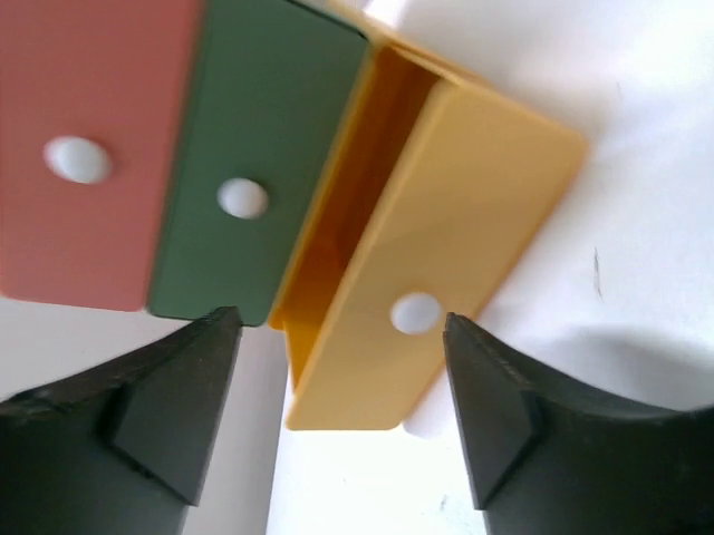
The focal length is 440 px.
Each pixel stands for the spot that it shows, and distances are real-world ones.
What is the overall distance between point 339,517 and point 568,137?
0.933 feet

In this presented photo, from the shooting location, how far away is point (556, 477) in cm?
6.6

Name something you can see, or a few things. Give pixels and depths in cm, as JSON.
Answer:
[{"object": "red top drawer", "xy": [78, 146], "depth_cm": 19.7}, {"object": "pulled-out yellow drawer", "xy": [435, 223], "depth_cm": 17.9}]

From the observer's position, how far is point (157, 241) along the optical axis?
241 millimetres

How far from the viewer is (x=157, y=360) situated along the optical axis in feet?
0.313

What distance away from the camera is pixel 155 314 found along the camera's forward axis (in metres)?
0.266

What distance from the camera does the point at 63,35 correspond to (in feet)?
0.580

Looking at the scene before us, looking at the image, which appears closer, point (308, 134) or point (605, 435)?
point (605, 435)

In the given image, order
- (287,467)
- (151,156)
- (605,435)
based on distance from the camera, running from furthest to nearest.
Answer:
(287,467)
(151,156)
(605,435)

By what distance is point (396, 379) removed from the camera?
235 mm

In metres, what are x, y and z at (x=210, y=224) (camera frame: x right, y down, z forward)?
(-0.081, -0.026, 0.241)

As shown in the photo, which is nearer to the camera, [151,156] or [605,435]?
[605,435]

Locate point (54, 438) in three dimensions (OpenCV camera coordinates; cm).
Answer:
(-4.2, 2.3, 6.0)

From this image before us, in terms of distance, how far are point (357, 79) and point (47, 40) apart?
131 mm

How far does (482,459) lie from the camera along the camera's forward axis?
0.340ft

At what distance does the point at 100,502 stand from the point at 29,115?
187 millimetres

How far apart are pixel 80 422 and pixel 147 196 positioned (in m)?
0.182

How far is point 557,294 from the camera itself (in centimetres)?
17.9
